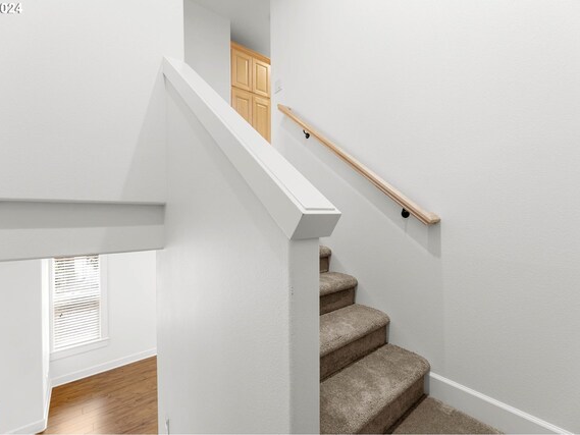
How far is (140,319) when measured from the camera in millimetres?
4665

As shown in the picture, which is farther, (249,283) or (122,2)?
(122,2)

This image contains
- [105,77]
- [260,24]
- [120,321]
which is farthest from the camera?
[120,321]

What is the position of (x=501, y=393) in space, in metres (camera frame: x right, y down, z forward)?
(0.98, 0.82, 1.27)

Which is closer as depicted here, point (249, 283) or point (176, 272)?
point (249, 283)

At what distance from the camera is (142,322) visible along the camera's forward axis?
4.69 meters

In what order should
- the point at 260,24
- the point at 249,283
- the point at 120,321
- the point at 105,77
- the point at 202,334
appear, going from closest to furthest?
the point at 249,283 → the point at 202,334 → the point at 105,77 → the point at 260,24 → the point at 120,321

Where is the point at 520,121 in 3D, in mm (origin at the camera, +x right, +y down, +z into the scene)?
(1023, -424, 1205)

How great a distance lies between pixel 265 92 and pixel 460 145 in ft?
11.2

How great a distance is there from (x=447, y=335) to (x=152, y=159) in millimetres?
1714

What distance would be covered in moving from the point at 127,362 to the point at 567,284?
5396 mm

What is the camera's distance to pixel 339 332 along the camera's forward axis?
56.1 inches

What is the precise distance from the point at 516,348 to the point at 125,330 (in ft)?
16.4

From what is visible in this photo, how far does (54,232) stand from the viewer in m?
1.22

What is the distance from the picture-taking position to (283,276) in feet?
2.15

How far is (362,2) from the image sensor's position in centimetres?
186

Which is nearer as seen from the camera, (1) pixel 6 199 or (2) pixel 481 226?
(1) pixel 6 199

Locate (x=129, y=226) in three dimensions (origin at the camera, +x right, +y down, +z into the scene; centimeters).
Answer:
(-75, 4, 136)

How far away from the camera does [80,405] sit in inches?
141

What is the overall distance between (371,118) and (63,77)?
5.18ft

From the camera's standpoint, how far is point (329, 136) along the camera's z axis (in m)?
2.11

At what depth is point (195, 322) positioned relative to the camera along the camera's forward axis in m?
1.10

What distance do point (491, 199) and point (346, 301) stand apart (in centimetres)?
102
